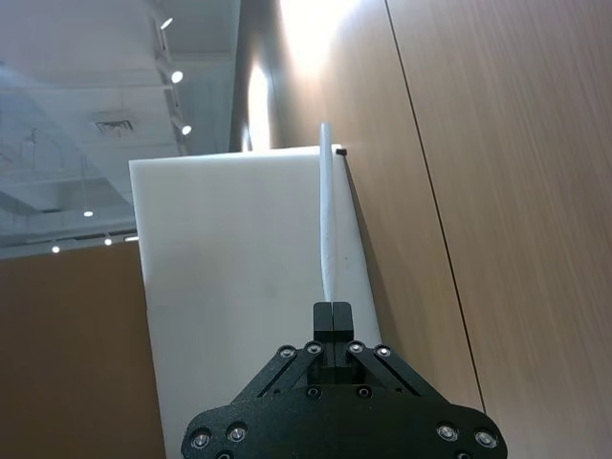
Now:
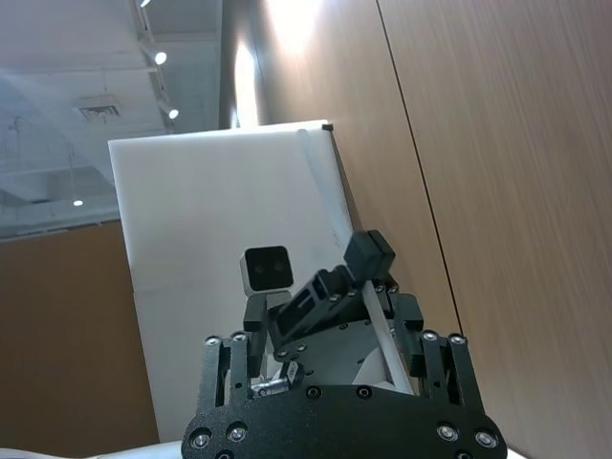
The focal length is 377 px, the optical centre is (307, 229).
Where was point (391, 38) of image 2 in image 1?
[408, 72]
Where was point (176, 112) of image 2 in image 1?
[189, 128]
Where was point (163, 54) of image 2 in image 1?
[180, 73]
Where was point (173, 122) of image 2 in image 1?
[185, 138]
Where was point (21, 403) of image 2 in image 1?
[31, 417]
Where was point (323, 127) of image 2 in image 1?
[337, 152]
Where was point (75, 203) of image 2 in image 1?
[85, 213]
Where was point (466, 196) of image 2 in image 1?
[479, 228]
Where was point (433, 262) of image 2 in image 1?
[445, 291]
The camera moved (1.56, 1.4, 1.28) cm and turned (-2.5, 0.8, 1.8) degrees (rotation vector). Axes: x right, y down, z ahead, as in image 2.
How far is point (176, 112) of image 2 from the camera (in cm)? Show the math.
Match in image 1: (189, 128)
Lens distortion: small
Corrected for the turn = (189, 128) rotated by (2.5, -0.8, -1.8) degrees = (178, 114)
Shift in x = 178 - 176 = 2 px, too small to triangulate
Depth ≈ 410.2 cm
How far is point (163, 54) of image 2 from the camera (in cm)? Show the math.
Match in image 1: (180, 73)
Lens distortion: small
Corrected for the turn = (180, 73) rotated by (2.5, -0.8, -1.8) degrees = (166, 57)
Shift in x = 166 - 163 = 3 px, too small to triangulate
Depth ≈ 330.4 cm
